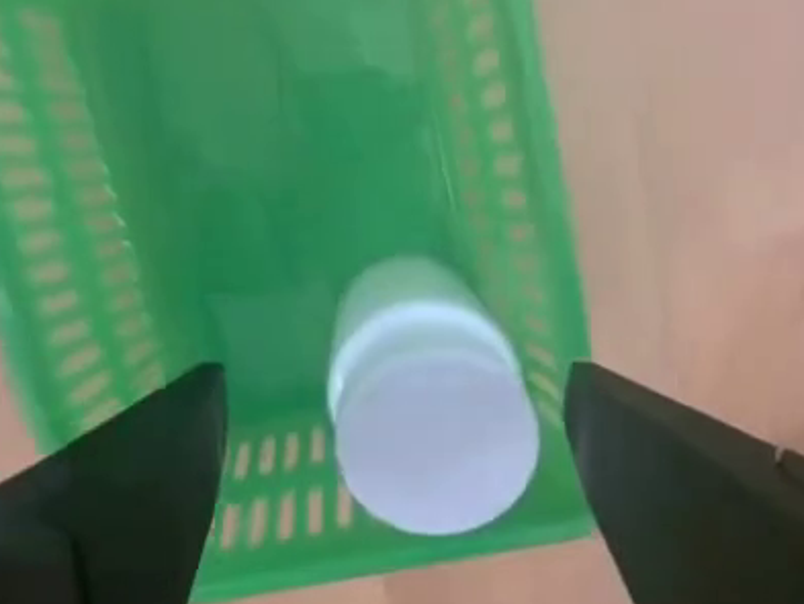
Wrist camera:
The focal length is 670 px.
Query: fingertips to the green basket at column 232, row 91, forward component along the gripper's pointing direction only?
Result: 8.8 centimeters
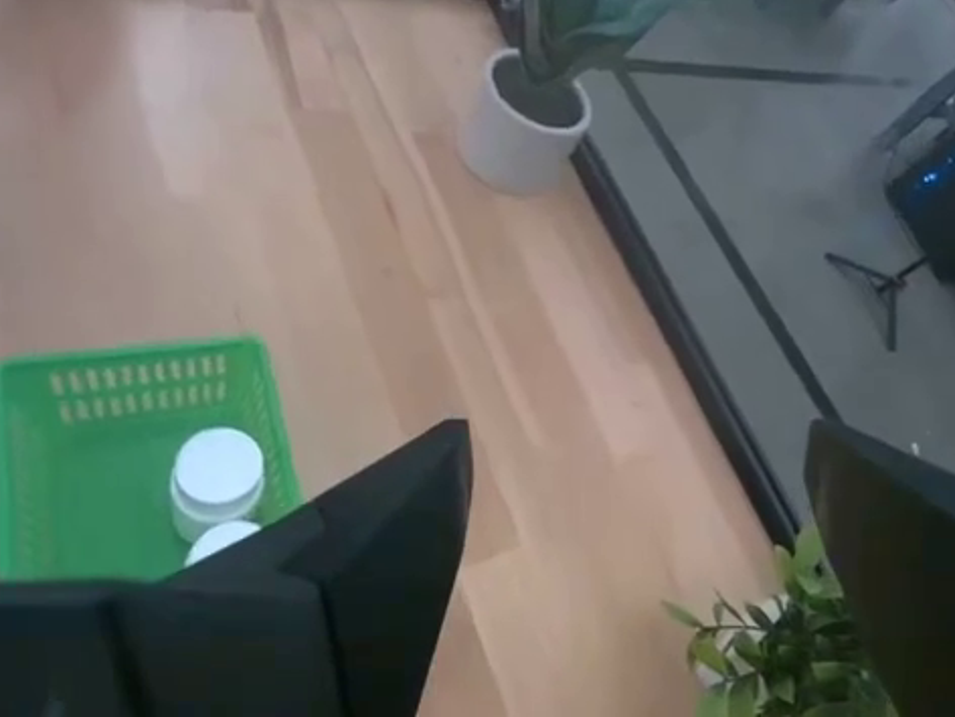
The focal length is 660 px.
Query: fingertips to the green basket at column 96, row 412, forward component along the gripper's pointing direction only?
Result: 21.0 centimeters
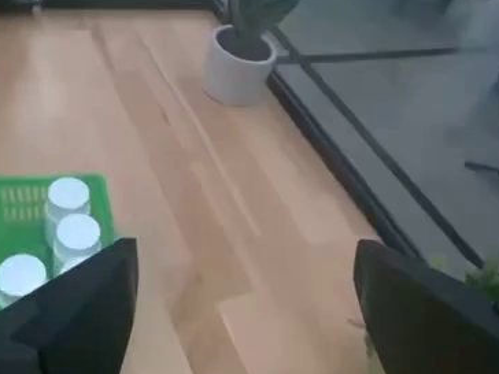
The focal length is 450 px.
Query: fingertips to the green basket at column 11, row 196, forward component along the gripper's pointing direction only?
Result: 29.9 centimeters
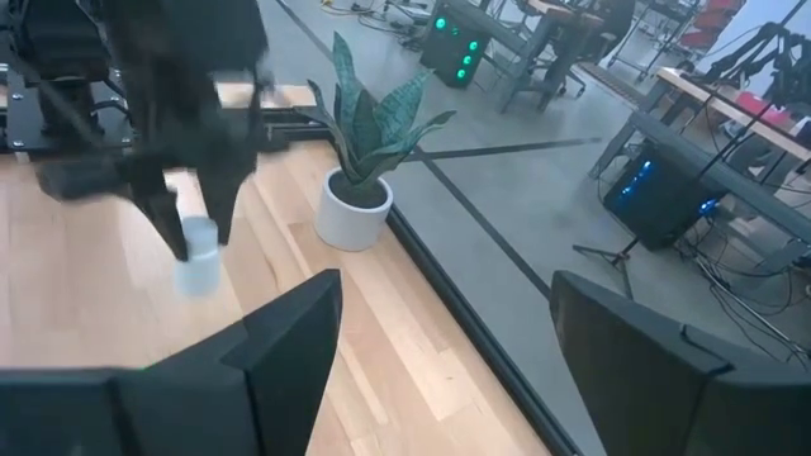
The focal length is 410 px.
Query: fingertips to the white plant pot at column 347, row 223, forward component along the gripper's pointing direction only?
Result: 40.8 centimeters
